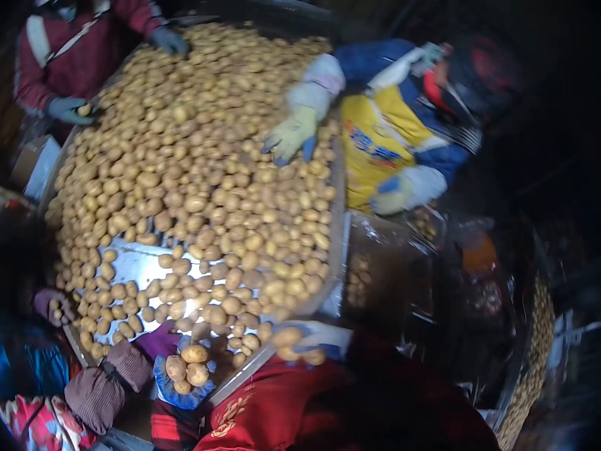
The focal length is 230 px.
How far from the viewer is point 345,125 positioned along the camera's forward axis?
73.4 centimetres

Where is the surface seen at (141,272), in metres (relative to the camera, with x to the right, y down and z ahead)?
(-0.417, 0.122, 0.496)

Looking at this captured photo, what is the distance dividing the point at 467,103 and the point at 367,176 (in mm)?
486

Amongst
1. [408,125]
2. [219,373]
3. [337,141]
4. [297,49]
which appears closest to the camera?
[219,373]

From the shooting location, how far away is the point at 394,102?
531mm

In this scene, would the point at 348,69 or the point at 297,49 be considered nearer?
the point at 348,69

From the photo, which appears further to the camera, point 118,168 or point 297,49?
point 297,49

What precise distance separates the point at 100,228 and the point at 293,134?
57.7 cm

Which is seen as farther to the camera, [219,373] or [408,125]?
[408,125]

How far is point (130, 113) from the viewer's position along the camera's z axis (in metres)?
0.493

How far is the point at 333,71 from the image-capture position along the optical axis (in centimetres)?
58.1

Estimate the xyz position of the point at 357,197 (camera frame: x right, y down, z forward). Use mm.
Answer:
(239, -116, 951)

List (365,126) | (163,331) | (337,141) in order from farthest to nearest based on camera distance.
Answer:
(337,141) > (365,126) > (163,331)

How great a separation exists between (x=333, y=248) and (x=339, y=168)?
0.852 ft

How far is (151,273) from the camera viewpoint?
19.29 inches

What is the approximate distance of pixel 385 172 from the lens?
2.433 ft

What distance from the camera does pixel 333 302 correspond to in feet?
1.930

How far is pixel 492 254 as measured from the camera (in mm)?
1605

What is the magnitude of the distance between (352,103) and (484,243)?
191.0 centimetres

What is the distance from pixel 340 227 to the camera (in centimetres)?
65.9

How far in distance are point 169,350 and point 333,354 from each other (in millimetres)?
358

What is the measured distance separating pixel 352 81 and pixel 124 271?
85.2cm

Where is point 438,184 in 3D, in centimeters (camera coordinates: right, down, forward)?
(46.3, -13.8, 66.7)
